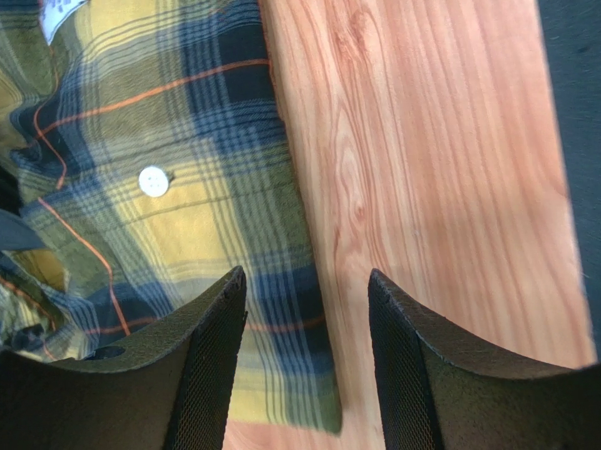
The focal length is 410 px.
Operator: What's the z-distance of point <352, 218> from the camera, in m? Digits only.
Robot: 0.173
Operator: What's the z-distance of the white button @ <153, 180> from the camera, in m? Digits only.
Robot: 0.174
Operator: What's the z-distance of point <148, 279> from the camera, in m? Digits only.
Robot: 0.197
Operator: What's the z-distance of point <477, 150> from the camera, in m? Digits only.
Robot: 0.144
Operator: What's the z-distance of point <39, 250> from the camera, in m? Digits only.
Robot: 0.252
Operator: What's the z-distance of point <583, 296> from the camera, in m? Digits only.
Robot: 0.137
